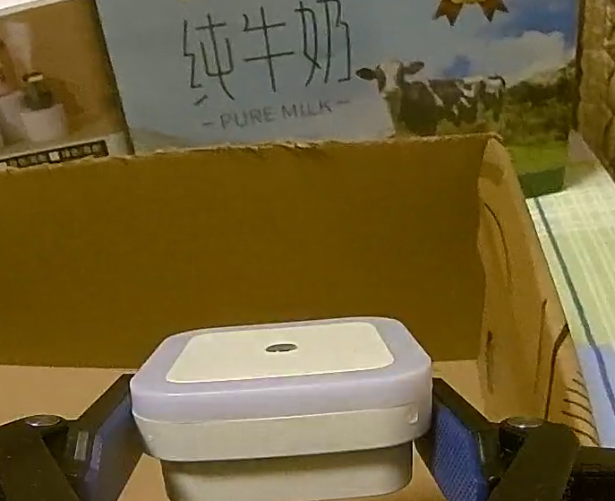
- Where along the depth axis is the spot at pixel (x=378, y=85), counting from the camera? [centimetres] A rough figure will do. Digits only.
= 36
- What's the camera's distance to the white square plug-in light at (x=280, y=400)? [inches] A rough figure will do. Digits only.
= 4
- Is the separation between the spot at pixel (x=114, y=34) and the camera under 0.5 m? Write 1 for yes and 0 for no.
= 1
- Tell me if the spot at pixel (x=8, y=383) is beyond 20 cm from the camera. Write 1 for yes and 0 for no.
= 1
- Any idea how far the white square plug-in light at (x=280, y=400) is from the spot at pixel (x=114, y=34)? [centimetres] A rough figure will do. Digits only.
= 28
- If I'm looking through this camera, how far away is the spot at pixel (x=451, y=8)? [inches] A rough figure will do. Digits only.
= 13
